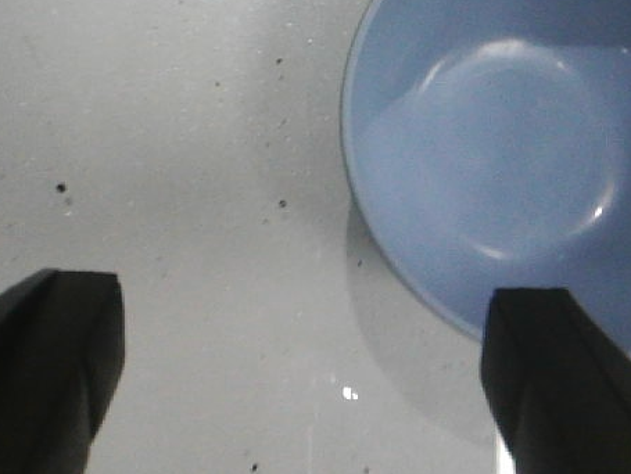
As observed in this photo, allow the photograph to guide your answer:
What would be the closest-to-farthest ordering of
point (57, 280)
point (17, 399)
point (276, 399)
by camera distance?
point (17, 399) < point (57, 280) < point (276, 399)

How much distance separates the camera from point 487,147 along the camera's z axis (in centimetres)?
24.5

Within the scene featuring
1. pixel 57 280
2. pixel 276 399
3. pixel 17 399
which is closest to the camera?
pixel 17 399

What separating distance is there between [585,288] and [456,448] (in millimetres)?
71

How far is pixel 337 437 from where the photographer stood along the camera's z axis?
0.244m

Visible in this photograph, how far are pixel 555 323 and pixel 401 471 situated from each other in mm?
161

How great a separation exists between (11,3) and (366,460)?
0.208m

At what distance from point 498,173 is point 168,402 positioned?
142 mm

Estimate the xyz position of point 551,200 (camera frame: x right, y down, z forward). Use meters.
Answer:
(0.086, -0.013, 0.248)

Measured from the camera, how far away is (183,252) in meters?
0.244

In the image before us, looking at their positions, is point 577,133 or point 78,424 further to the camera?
point 577,133

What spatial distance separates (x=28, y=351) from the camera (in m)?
0.091

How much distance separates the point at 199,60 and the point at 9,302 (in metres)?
0.167

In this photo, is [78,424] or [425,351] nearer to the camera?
[78,424]

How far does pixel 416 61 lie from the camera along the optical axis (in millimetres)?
237

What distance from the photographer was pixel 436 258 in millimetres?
234

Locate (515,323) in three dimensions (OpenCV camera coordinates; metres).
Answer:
(0.029, 0.012, 0.100)

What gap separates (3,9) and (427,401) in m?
0.209

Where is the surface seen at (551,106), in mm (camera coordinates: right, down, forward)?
(87, -48, 248)

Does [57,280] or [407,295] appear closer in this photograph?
[57,280]

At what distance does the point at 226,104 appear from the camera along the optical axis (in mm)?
247

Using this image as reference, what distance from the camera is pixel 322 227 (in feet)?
0.809

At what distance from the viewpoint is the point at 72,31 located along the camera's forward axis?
0.245 metres
